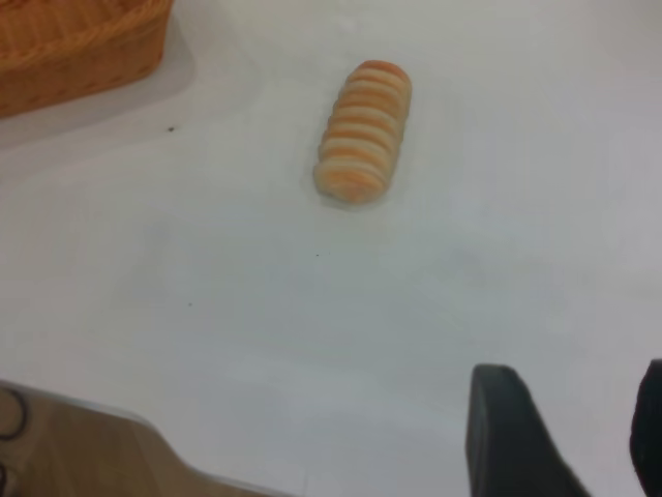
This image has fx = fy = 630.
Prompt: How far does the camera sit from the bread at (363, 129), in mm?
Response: ~506 mm.

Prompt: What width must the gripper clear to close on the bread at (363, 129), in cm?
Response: ~6.2 cm.

